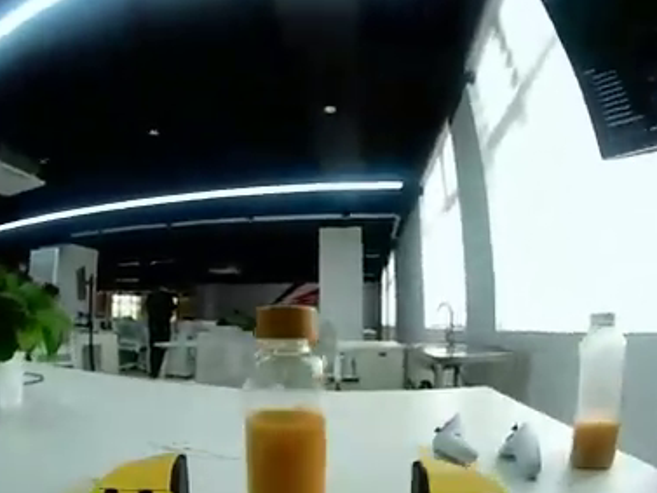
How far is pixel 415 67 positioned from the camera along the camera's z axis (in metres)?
2.78

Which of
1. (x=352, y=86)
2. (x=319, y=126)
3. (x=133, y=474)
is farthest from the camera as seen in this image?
(x=319, y=126)

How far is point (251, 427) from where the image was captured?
0.26 meters

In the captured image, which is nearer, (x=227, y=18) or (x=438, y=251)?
(x=227, y=18)

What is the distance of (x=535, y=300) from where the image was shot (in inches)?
61.80

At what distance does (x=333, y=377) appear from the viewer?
295.8cm

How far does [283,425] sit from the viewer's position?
247 mm

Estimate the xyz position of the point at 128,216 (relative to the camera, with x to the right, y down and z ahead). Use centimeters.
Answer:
(-285.8, -48.3, 474.9)

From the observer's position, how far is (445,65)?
2737mm

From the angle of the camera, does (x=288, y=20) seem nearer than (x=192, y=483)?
No

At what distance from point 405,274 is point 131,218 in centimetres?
393.6

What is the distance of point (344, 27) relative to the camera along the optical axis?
235.8 cm

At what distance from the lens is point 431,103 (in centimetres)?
324.8

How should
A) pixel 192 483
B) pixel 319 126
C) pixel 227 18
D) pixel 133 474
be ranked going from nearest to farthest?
pixel 133 474, pixel 192 483, pixel 227 18, pixel 319 126

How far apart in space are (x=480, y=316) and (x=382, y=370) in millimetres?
985

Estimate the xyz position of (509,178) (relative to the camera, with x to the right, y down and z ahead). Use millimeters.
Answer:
(1028, -404, 1904)

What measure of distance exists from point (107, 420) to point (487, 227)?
231.8 centimetres

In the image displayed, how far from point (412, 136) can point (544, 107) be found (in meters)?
2.41

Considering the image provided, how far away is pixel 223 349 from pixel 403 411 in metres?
2.12

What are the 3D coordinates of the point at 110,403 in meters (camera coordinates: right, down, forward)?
(-0.522, 0.366, 0.715)

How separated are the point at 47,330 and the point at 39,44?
2661 mm

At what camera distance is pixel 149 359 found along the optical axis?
13.767 feet

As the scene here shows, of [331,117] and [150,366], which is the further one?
[150,366]
